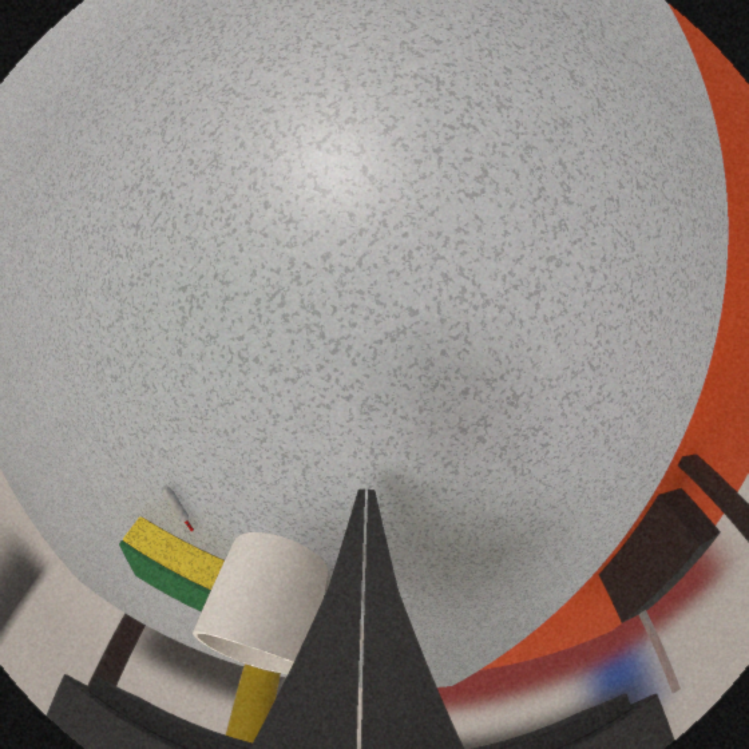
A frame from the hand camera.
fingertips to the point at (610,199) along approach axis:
25 mm
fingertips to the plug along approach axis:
31 mm
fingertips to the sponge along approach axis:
11 mm
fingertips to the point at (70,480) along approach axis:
47 mm
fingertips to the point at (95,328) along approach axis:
38 mm
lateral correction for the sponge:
Left
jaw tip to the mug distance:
102 mm
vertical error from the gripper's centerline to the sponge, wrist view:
Down: 117 mm
